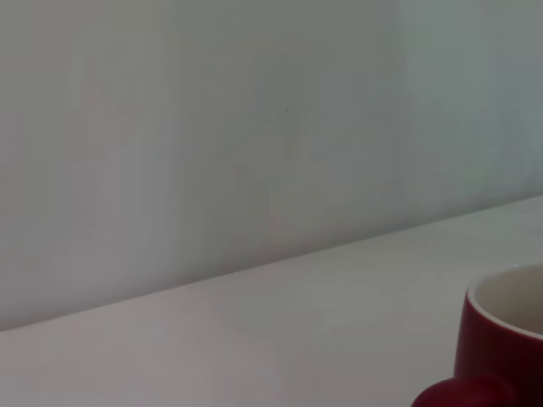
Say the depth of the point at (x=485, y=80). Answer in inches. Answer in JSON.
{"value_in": 25.9}
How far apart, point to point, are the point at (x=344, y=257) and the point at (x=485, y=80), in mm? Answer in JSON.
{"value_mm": 299}
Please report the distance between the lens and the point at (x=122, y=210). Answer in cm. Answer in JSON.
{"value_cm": 49.7}
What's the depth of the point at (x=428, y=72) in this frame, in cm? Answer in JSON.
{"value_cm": 61.7}
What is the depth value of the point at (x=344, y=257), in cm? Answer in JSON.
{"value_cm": 57.6}
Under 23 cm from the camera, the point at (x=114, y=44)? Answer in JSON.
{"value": false}
